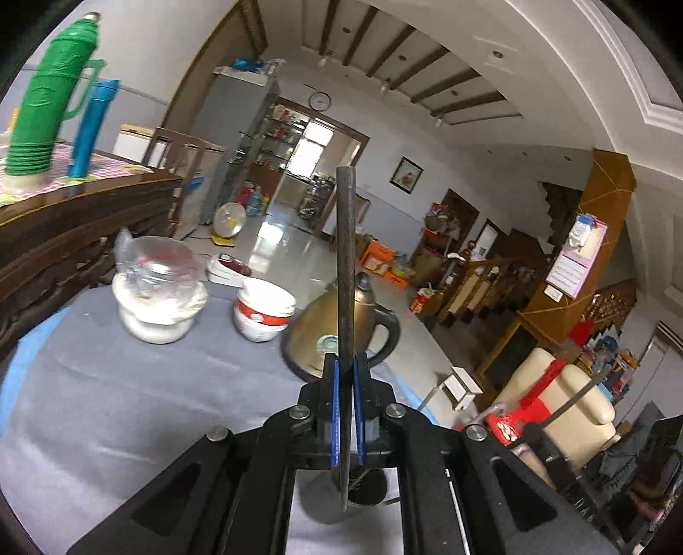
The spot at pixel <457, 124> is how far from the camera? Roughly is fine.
about 10 feet

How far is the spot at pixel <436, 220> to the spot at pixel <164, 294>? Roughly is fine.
about 17 feet

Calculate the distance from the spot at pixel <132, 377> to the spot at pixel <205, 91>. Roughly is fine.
about 10 feet

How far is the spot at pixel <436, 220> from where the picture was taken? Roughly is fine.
about 16 feet

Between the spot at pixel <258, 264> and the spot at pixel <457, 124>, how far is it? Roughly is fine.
about 12 feet

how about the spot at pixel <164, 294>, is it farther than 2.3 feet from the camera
no

